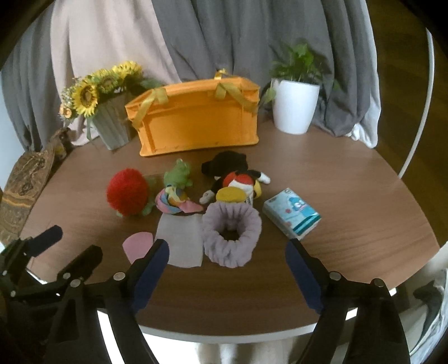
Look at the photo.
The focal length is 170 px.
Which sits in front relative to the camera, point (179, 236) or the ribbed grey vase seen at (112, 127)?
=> Point (179, 236) is nearer the lens.
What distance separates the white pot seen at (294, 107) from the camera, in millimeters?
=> Somewhere near 386 mm.
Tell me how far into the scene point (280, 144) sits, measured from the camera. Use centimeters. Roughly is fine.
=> Point (280, 144) sits about 41 cm away.
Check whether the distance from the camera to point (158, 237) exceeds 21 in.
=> No
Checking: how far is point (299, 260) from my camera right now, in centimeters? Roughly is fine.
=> That's 9 cm.
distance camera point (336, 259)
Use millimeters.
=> Depth: 190 mm.
